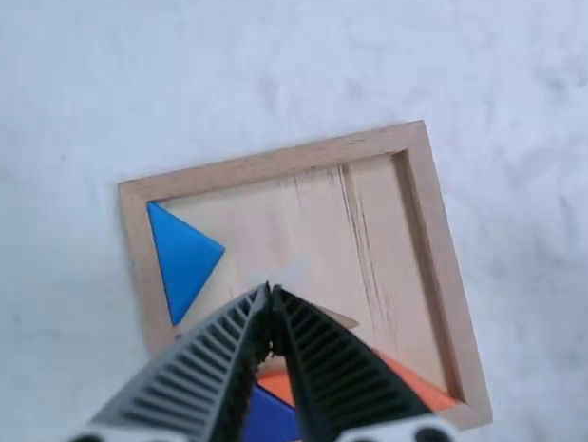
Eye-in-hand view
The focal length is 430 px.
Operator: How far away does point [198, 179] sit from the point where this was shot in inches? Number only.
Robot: 6.1
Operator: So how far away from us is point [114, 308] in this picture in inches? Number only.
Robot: 6.3
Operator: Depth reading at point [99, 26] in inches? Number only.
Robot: 6.3
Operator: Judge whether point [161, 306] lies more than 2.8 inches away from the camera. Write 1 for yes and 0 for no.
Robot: 1
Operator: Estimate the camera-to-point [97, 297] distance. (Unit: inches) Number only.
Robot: 6.3
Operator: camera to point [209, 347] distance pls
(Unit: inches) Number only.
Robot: 4.1
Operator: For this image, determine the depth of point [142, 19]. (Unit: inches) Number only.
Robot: 6.3
